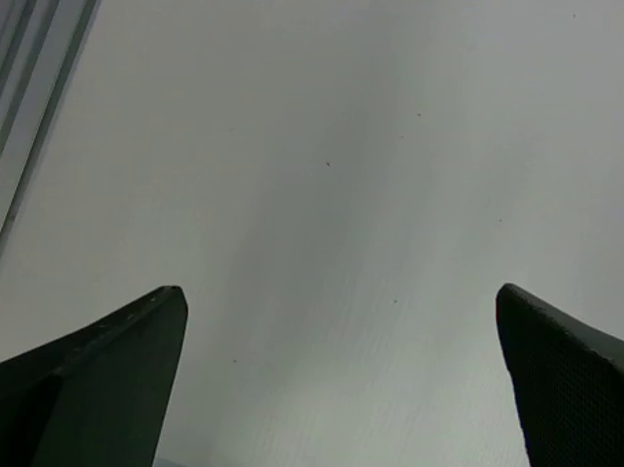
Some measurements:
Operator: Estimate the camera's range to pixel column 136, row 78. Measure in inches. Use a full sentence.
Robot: The distance between the lens and pixel column 136, row 78 is 17.2in.
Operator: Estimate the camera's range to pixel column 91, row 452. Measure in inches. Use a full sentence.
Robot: The distance between the lens and pixel column 91, row 452 is 3.8in.
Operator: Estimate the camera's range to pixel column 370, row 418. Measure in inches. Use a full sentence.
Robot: The distance between the lens and pixel column 370, row 418 is 16.4in.
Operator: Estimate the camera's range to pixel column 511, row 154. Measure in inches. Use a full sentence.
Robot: The distance between the lens and pixel column 511, row 154 is 16.7in.
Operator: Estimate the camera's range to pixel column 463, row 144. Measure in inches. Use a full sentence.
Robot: The distance between the lens and pixel column 463, row 144 is 16.8in.
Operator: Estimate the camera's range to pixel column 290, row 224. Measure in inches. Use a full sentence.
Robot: The distance between the lens and pixel column 290, row 224 is 16.8in.
